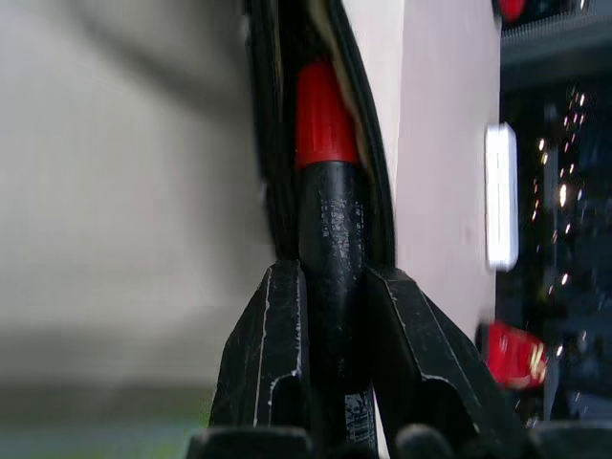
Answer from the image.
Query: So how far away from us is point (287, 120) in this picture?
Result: 10.3 centimeters
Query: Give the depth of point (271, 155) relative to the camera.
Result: 10.0 centimeters
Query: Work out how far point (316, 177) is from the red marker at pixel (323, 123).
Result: 1.4 centimeters
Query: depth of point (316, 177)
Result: 9.3 centimeters
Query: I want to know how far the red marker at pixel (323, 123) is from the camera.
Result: 9.4 centimeters
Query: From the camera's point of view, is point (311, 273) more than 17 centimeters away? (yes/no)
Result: No
